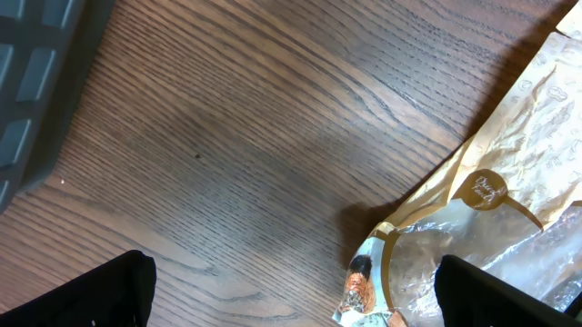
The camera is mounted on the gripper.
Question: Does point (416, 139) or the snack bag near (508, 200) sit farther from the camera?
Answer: Point (416, 139) is further.

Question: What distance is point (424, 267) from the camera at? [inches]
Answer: The camera is 6.3 in from point (424, 267).

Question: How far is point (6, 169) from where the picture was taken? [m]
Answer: Looks like 0.148 m.

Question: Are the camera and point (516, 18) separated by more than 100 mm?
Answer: yes

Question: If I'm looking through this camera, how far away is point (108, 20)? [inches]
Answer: Estimated at 6.9 in.

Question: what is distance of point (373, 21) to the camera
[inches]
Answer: It's roughly 6.6 in from the lens.

